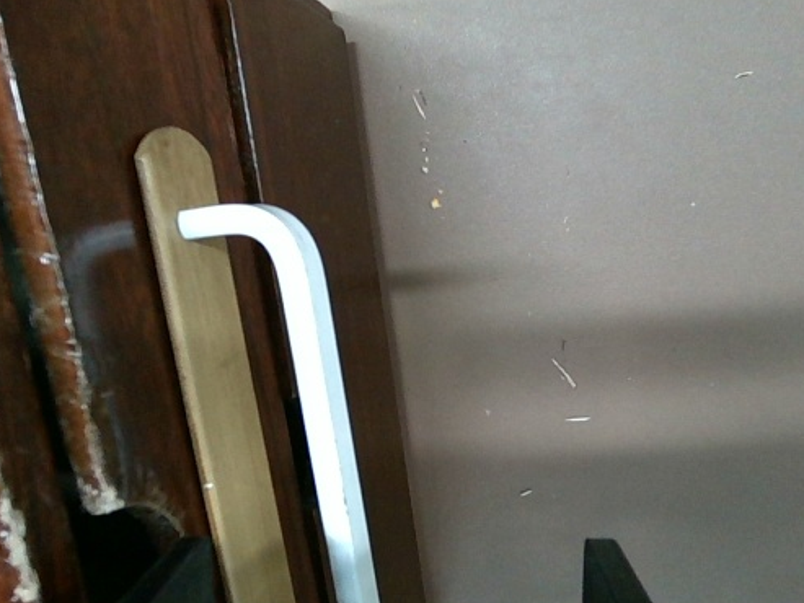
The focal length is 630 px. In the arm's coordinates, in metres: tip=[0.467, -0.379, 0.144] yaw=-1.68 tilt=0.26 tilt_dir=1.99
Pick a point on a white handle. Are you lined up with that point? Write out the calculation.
White handle: at (291, 246)
Spot straight below the gripper: (488, 375)
Gap right in the picture ≈ -0.024 m
Gap up in the picture ≈ 0.080 m
Picture right, in the arm's axes = (cos(yaw), sin(yaw)) = (cos(-1.68), sin(-1.68)) = (-0.109, -0.994)
Picture up, in the arm's axes = (-sin(yaw), cos(yaw)) = (0.994, -0.109)
Move = gap right * picture right + gap up * picture up = -0.024 * (-0.109, -0.994) + 0.080 * (0.994, -0.109) = (0.082, 0.015) m
Target = tip + move = (0.467, -0.379) + (0.082, 0.015) = (0.549, -0.364) m
Distance to move = sqrt(0.082^2 + 0.015^2) = 0.083 m
Lined up (within 0.02 m)? 0.083 >= 0.02, so no
